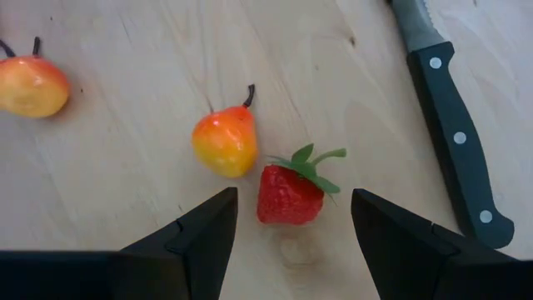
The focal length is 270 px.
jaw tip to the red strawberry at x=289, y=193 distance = 10 millimetres
